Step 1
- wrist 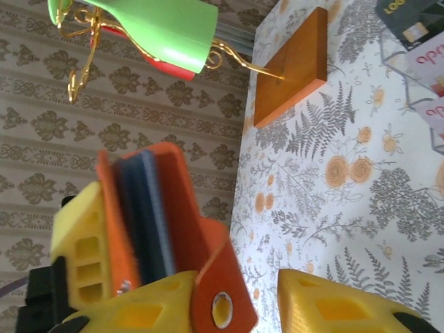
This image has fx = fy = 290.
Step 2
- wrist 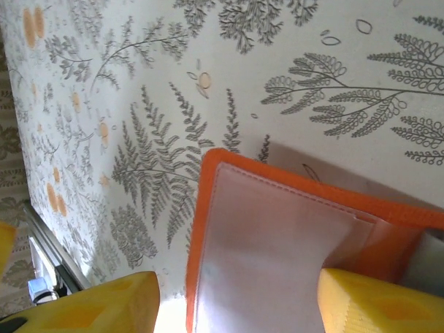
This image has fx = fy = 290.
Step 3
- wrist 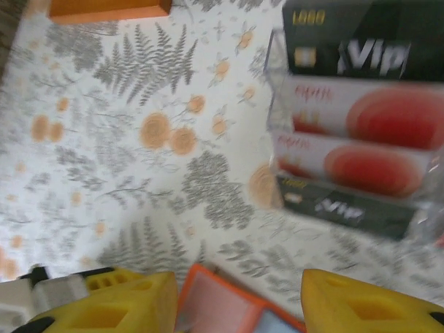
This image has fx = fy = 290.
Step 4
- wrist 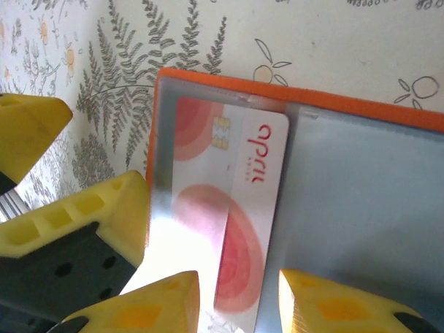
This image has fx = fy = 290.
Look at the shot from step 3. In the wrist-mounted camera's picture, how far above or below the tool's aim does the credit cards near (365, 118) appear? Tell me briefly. Move 3.6cm up.
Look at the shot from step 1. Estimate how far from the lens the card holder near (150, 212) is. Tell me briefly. I'd estimate 11.7cm.
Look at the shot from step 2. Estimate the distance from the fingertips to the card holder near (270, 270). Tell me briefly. That's about 1.5cm.
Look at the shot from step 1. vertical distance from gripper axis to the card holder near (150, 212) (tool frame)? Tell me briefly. Jog 0.8cm up.
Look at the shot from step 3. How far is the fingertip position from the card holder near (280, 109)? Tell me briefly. 11.3cm away.
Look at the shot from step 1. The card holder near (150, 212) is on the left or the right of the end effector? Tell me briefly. My answer: left.
